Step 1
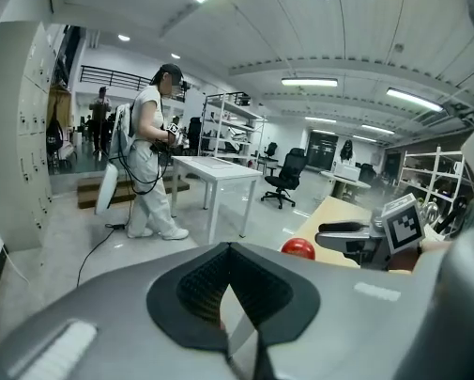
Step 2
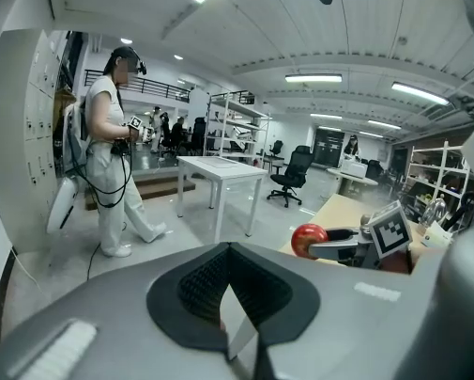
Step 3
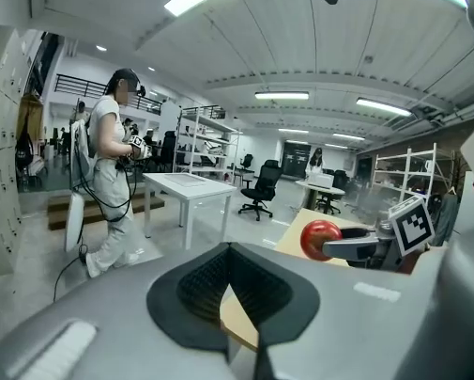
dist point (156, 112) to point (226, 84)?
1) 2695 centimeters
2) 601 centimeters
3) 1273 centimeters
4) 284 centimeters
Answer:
2) 601 centimeters
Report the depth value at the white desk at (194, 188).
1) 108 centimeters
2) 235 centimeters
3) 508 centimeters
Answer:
1) 108 centimeters
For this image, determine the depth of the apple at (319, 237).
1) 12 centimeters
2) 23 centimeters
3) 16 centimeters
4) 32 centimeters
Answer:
2) 23 centimeters
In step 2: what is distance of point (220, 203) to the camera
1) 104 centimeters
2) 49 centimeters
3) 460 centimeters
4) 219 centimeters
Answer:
1) 104 centimeters
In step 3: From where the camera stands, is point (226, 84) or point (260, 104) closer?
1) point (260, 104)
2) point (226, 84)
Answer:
2) point (226, 84)
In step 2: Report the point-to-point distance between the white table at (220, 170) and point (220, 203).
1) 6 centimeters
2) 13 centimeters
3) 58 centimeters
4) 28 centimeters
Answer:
4) 28 centimeters
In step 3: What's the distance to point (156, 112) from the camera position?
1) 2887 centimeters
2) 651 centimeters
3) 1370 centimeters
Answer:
2) 651 centimeters
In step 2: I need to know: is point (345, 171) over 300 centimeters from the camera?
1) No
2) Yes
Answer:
1) No
